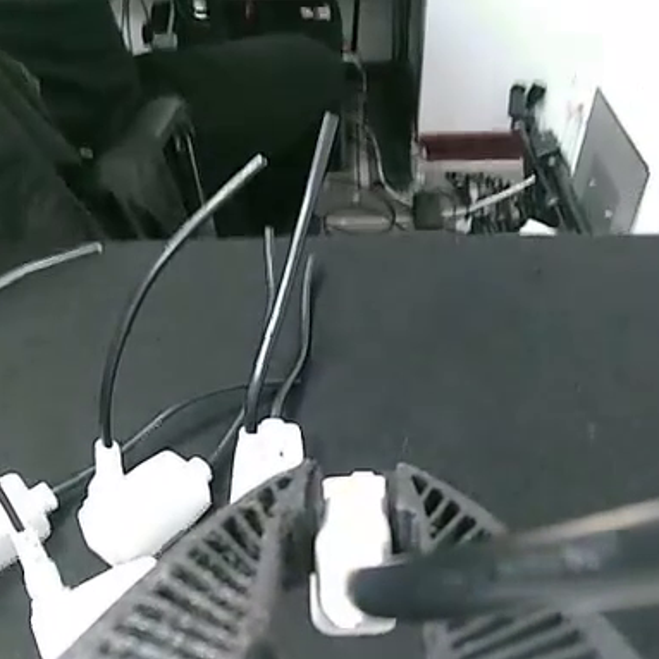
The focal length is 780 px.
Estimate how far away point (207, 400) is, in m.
0.376
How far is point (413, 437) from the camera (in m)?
0.361
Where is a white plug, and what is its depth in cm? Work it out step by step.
Position in the image: (344, 554)
Endpoints: (314, 556), (392, 552)
Apparent span = √((392 − 314)² + (556 − 552)²) = 78 px
Physical span ≈ 1.2 cm
Depth = focal length × physical span ÷ apparent span = 780 × 1.2 ÷ 78 = 12.0 cm
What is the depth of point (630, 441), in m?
0.363
